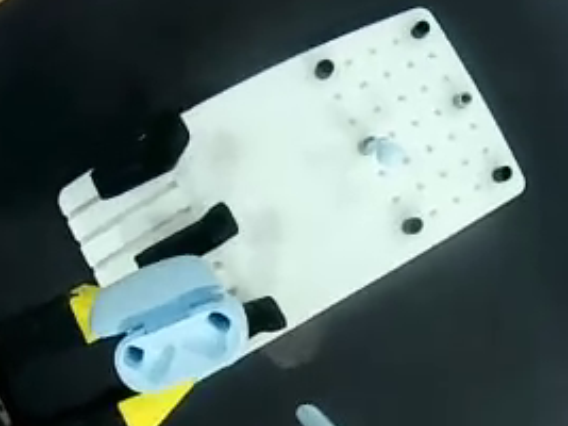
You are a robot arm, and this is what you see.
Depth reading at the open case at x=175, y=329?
14.7 cm
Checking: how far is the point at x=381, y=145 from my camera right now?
26.9 cm
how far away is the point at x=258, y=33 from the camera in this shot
30.3 cm
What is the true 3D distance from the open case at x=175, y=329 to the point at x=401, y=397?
20.6 cm
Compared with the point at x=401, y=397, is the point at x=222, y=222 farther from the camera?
no
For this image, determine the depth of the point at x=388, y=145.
26.7 cm
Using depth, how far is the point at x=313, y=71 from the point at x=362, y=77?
3.4 cm
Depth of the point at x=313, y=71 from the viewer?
29.6 cm
